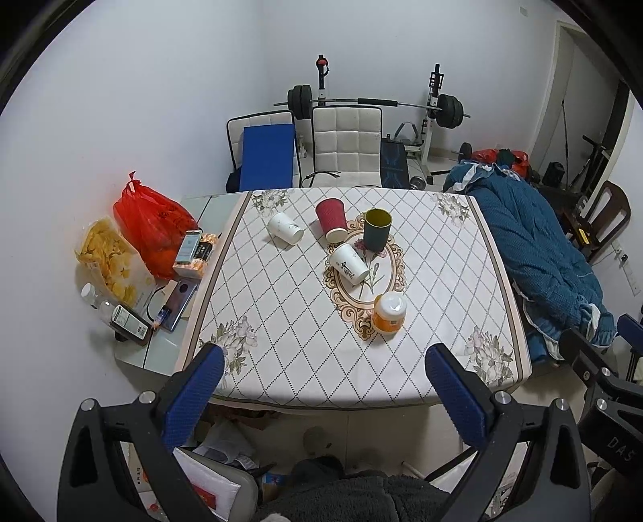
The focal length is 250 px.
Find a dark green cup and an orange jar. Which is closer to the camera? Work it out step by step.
Dark green cup: pixel (377, 230), depth ≈ 61.0 cm
Orange jar: pixel (388, 313), depth ≈ 48.5 cm
Comparison: 48.5 < 61.0
Closer to the camera: orange jar
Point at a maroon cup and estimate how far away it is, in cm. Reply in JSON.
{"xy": [331, 219], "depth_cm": 67.7}
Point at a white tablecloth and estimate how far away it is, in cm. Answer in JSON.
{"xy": [281, 305], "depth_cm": 60.4}
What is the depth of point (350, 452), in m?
0.929
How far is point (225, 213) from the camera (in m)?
0.829
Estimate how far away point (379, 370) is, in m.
0.499
